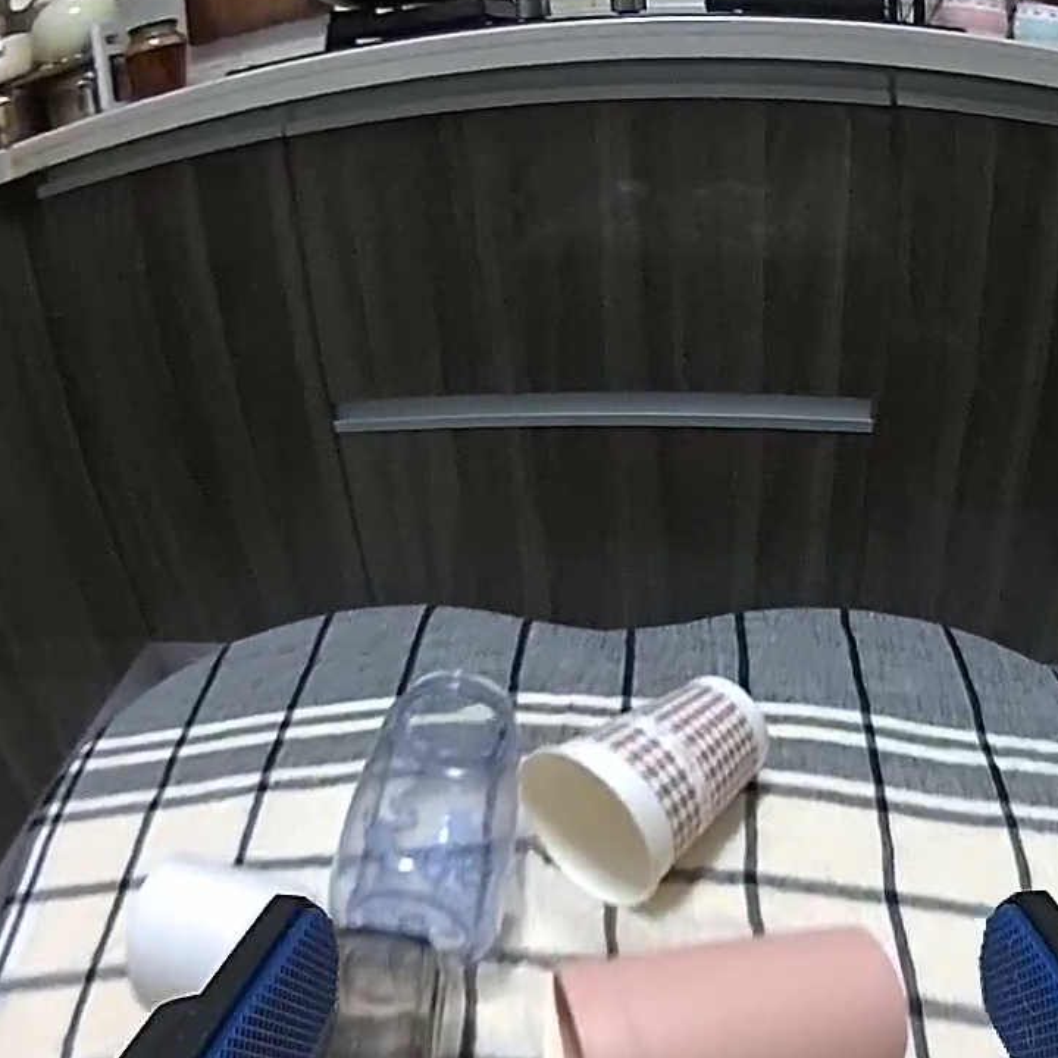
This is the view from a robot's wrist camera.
(1) Tapping the patterned paper cup seen at x=639, y=789 on its left side as the camera sees it: will that move the patterned paper cup seen at x=639, y=789 away from the white cup seen at x=184, y=922?
Solution: Yes.
(2) Which side of the photo is the white cup seen at x=184, y=922 not on, right or left?
Solution: Right.
